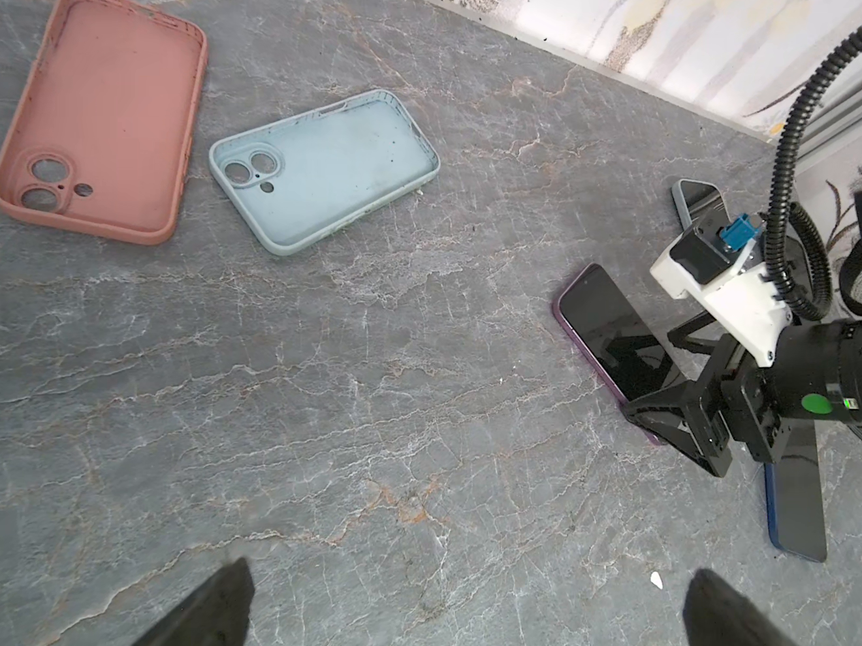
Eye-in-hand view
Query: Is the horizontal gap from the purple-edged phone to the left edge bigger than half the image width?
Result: yes
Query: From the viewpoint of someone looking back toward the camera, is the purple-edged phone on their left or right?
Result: left
